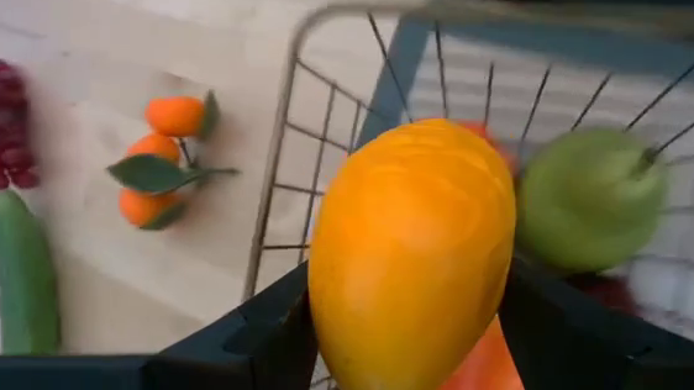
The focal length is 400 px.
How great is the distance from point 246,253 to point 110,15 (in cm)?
26.6

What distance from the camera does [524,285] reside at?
0.084m

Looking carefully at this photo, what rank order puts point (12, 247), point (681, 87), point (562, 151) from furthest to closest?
1. point (12, 247)
2. point (681, 87)
3. point (562, 151)

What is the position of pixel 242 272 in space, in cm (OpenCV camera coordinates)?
(-8.2, 6.1, 31.8)

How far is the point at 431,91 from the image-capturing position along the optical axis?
10.96 inches

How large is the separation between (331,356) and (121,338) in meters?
0.348

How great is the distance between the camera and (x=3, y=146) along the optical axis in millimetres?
372

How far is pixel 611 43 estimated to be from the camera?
24.1 centimetres

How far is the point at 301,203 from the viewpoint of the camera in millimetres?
306

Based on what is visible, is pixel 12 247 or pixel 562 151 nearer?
pixel 562 151

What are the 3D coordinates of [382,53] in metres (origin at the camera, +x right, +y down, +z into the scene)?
(0.026, -0.103, 0.293)

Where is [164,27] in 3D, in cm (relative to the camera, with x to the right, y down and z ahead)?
(-16.1, -14.8, 36.4)

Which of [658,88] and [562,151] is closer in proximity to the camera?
[562,151]

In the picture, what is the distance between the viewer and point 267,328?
6.6cm

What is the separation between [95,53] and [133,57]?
0.047 meters

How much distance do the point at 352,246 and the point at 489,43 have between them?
0.242 meters

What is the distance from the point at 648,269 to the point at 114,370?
0.279 meters

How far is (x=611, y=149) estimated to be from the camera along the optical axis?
0.169m

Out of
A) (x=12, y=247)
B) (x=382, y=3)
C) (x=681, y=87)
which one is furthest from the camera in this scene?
(x=12, y=247)

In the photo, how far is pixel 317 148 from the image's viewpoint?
0.305 meters

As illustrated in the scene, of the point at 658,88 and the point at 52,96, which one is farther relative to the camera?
the point at 52,96

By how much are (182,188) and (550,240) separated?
284 millimetres

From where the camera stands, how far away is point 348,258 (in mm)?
76
